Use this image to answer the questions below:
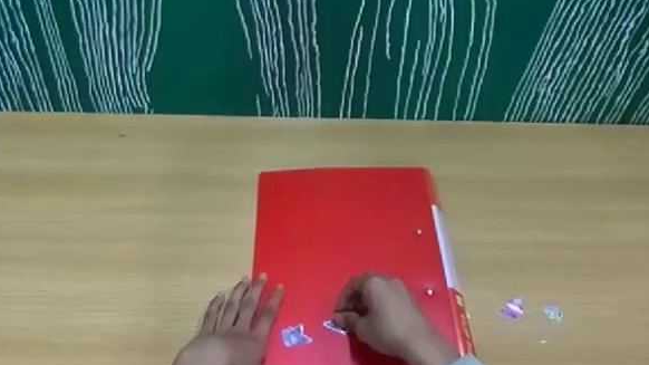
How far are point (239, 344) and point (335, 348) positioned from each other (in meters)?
0.12

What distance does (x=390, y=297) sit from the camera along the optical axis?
2.027 feet

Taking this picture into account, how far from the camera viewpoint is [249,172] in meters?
0.84

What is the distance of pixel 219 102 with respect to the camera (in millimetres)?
905

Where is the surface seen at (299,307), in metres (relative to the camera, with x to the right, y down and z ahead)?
(-0.030, 0.144, 0.691)

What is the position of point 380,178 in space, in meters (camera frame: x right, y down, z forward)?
(0.076, -0.006, 0.824)

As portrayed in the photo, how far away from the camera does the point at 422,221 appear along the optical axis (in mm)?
773

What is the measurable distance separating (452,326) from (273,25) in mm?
447

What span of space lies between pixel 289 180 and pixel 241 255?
0.14 metres

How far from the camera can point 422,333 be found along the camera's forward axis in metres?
0.59

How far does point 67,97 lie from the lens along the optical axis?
2.887 feet

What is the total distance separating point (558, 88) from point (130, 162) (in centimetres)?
65.0

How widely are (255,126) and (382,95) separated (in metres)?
0.20

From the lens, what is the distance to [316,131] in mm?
914

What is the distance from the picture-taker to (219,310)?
675 millimetres

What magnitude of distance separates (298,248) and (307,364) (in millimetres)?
155

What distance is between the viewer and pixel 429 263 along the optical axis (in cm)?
73.2

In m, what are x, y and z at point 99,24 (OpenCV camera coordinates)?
(-0.315, -0.220, 0.788)
